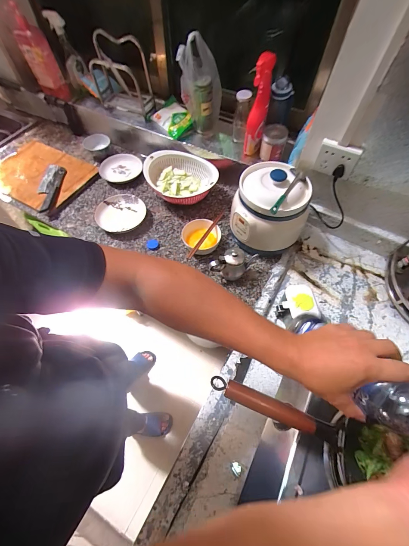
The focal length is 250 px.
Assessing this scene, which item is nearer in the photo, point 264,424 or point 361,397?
point 361,397

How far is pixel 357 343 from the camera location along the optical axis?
0.281m

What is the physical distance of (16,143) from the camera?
1.085m

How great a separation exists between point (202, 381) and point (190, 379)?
6.8 centimetres

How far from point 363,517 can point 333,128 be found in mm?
779

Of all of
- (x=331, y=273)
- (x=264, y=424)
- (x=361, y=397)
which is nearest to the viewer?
(x=361, y=397)

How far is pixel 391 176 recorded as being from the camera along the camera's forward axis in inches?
27.13

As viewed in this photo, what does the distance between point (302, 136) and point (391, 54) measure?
0.284 m

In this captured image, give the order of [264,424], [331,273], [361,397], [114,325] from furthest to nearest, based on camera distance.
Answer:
[114,325], [331,273], [264,424], [361,397]

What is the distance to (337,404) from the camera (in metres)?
0.280

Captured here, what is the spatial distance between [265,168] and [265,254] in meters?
0.256

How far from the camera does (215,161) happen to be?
961 millimetres

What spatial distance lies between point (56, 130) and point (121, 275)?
123.3 cm

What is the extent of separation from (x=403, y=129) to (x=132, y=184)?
82.6cm

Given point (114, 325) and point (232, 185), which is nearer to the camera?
point (232, 185)

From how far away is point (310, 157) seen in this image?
0.743 metres

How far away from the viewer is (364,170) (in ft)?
2.330

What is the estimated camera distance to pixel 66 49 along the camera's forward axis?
102.6cm

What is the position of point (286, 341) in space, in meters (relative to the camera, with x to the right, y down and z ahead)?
(0.098, 0.083, 0.296)

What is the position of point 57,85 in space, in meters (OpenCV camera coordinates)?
(-0.605, -0.769, 1.074)

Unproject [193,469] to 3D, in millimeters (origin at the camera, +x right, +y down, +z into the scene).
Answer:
(-24, 451, 546)

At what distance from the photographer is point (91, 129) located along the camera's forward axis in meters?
1.108

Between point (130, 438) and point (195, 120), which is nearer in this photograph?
point (195, 120)
